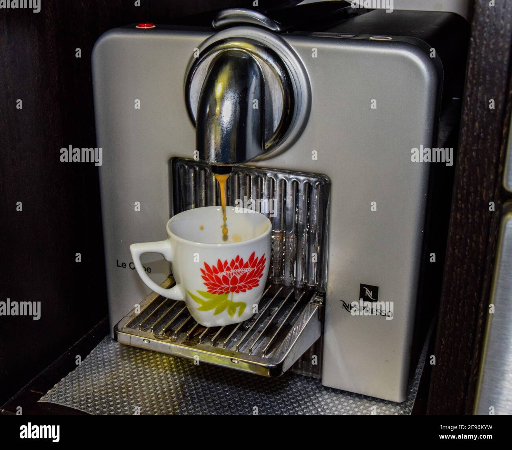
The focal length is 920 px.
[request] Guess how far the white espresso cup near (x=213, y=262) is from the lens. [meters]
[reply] 0.553 meters
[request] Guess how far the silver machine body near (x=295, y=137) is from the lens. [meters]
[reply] 0.573 meters
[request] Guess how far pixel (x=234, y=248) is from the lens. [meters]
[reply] 0.552 meters
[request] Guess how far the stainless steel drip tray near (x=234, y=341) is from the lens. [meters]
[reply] 0.567 meters
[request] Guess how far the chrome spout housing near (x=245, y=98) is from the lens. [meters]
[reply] 0.538 meters
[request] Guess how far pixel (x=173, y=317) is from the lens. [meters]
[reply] 0.594 meters
